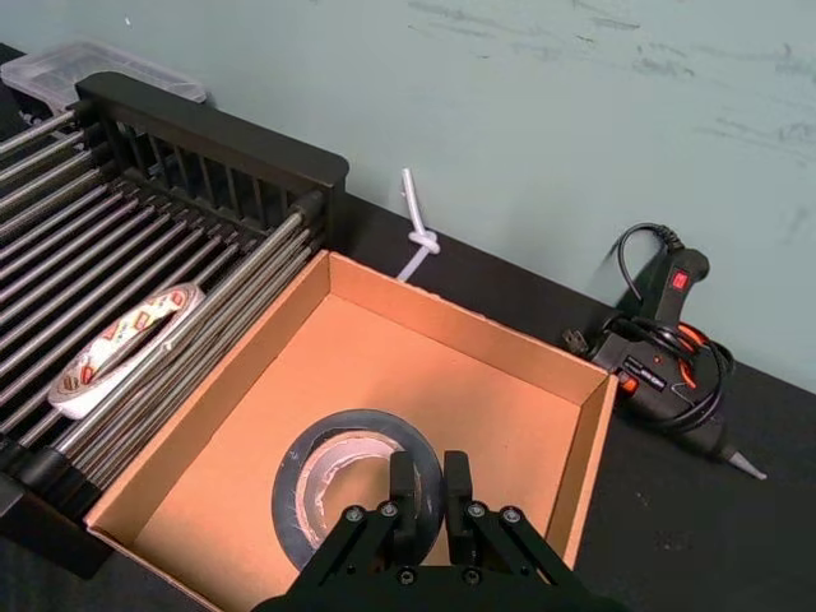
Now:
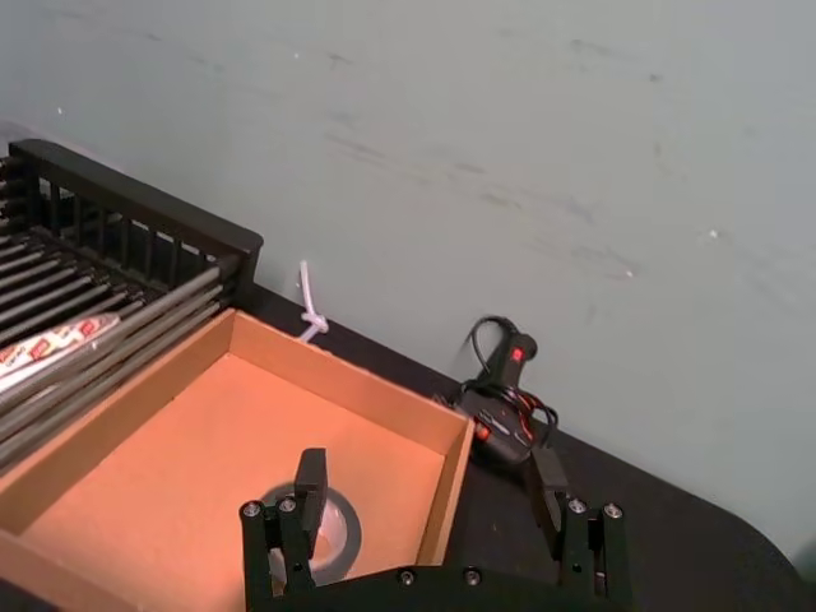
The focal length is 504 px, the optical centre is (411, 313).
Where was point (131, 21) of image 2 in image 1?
out of view
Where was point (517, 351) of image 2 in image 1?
[679, 275]
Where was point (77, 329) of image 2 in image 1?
[169, 299]
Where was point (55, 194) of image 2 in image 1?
[131, 133]
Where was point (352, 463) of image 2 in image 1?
[471, 423]
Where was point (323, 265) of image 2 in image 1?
[427, 172]
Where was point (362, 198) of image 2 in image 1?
[466, 84]
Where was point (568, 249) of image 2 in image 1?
[768, 129]
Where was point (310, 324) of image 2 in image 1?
[419, 246]
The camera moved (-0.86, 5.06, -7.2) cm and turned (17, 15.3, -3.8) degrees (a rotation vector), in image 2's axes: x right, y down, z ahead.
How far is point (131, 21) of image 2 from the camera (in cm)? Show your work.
In image 1: out of view, so can't triangulate
Estimated depth ≈ 43.4 cm
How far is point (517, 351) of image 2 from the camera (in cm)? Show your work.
In image 1: (679, 275)
Lens distortion: small
Corrected for the turn = (679, 275) rotated by (-17, -15.3, 3.8) degrees = (525, 436)
Parallax in y = 436 − 351 = 85 px
Pixels from centre = 436 − 313 = 123 px
Depth = (focal length × move down − pixels from centre × move ahead) ÷ parallax = (504 × 5.06 − 123 × (-7.2)) ÷ 85 = (2550.24 − (-885.6)) ÷ 85 = 3435.84 ÷ 85 = 40.4 cm
